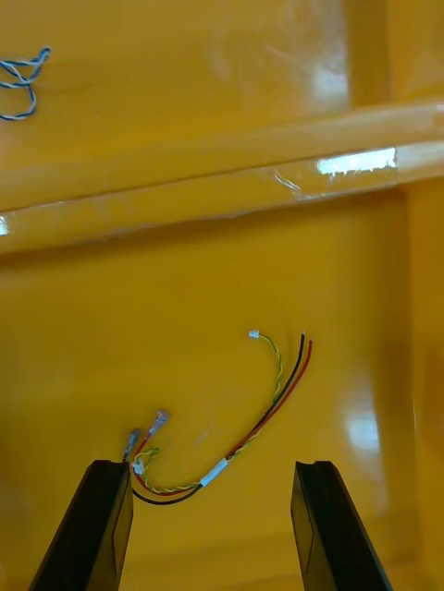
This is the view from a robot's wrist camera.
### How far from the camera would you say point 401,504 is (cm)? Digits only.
26.3

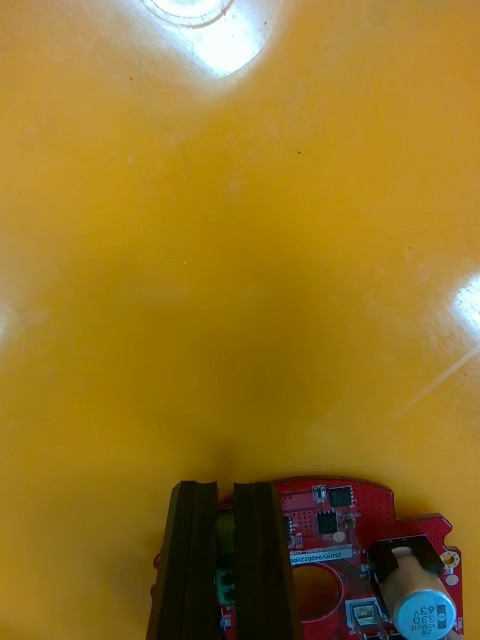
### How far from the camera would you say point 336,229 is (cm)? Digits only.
8.6

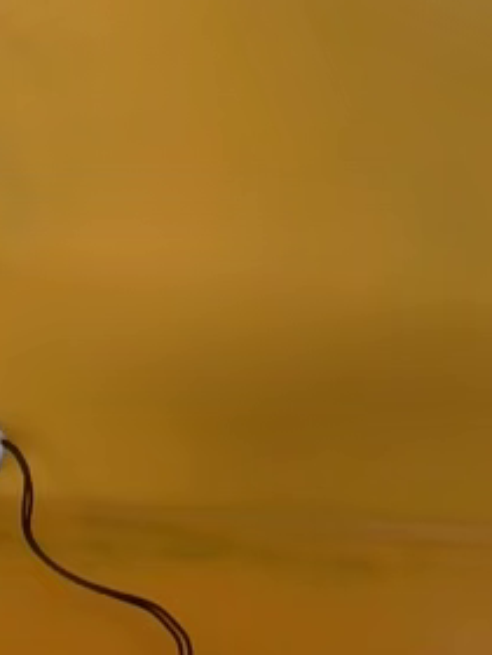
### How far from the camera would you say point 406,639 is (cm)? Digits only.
18.7

